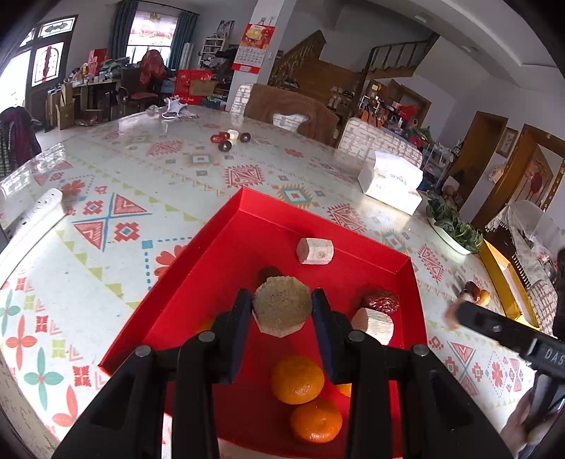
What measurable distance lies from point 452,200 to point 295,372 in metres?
3.795

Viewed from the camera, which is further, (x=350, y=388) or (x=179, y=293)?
(x=179, y=293)

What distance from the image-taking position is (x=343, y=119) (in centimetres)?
267.2

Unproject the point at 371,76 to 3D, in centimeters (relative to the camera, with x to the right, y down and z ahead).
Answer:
(187.8, -340.6, 333.9)

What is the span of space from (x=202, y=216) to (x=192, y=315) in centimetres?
12.9

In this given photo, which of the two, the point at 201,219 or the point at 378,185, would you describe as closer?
the point at 201,219

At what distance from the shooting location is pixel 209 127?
0.502 meters

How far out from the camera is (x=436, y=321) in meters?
0.223

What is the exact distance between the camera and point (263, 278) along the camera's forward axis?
0.590 ft

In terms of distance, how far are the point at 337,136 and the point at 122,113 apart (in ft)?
10.281

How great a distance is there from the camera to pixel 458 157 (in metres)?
2.686

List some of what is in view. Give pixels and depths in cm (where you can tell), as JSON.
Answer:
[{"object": "yellow box", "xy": [509, 286]}, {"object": "tissue box", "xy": [390, 182], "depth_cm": 40.7}, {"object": "red date", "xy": [380, 302], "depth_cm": 19.1}, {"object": "red tray", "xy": [219, 247], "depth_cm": 21.5}]

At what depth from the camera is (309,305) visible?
0.369ft

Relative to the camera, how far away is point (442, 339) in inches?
7.92

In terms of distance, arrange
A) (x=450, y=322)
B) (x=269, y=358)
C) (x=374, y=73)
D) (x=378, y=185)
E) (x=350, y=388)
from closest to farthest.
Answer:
1. (x=350, y=388)
2. (x=269, y=358)
3. (x=450, y=322)
4. (x=378, y=185)
5. (x=374, y=73)

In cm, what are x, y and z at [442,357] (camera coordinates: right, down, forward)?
(19.6, 14.5, 18.0)

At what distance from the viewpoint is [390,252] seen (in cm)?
24.9

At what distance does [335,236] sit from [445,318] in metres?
0.210
